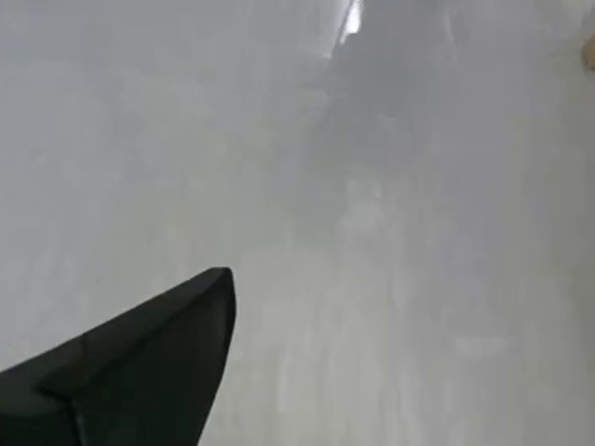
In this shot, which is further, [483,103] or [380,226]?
[483,103]

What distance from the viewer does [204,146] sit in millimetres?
320

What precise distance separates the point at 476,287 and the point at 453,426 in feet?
0.257

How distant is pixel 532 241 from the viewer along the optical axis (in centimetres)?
32.1

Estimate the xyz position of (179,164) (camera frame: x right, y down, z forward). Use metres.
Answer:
(-0.064, -0.033, 0.312)

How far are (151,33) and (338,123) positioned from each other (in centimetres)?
13.2

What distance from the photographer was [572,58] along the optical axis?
405mm

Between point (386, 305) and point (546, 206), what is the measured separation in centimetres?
13.4

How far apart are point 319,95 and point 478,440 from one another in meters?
0.224

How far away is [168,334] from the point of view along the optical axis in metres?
0.082

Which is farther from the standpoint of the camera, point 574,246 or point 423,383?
point 574,246

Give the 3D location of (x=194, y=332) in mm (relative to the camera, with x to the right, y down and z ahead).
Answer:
(-16, 18, 90)

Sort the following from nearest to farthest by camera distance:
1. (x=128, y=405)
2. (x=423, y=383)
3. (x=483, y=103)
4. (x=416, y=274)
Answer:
(x=128, y=405), (x=423, y=383), (x=416, y=274), (x=483, y=103)

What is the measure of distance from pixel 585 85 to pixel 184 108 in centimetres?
30.1

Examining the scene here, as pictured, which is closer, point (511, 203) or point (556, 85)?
point (511, 203)

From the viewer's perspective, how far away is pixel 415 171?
0.333 meters

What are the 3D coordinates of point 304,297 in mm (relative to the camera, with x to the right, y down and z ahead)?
(4, 39, 286)

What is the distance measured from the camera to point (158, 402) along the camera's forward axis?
8.0cm

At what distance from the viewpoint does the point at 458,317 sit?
0.956 feet

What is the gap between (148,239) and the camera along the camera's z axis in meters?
0.290

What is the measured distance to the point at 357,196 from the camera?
31.8 centimetres

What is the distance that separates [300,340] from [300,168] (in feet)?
0.338

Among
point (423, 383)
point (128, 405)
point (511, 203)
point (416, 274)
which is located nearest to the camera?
point (128, 405)
